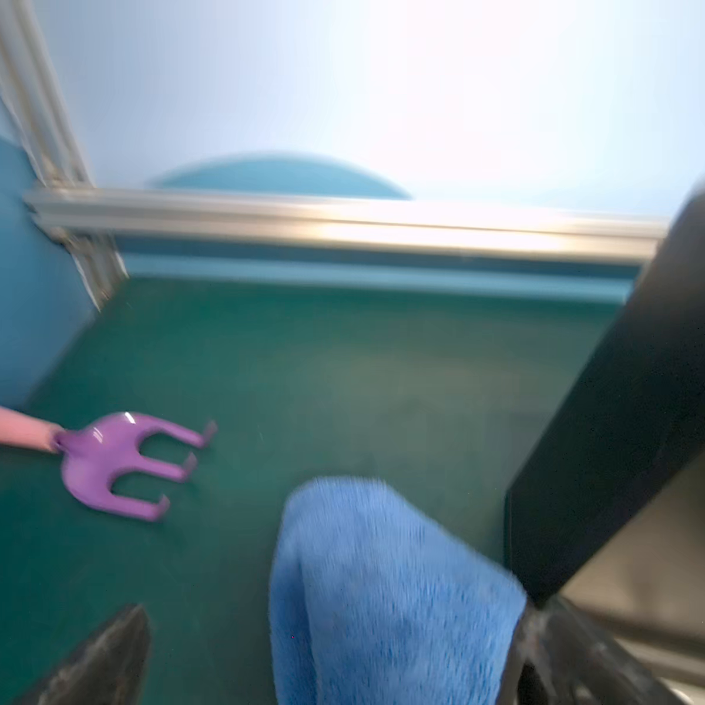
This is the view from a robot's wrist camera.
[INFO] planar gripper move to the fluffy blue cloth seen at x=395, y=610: 0.7 inches right; 2.1 inches down
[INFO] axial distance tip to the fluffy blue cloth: 1.1 inches
